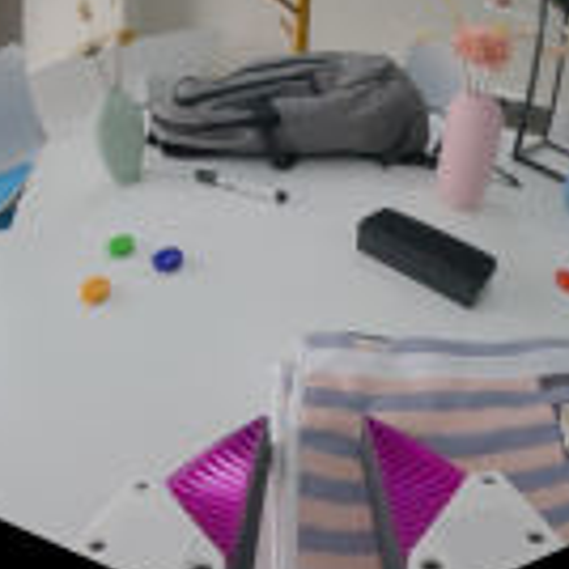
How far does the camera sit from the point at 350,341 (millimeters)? It's about 246mm away.
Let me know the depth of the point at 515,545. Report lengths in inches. I'd estimate 2.3in.
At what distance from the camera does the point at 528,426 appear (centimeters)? I'd say 18.7cm.
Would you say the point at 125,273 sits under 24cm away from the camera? no
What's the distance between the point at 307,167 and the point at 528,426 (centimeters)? Just about 45.9cm.
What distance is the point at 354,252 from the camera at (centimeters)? Around 36.1cm.
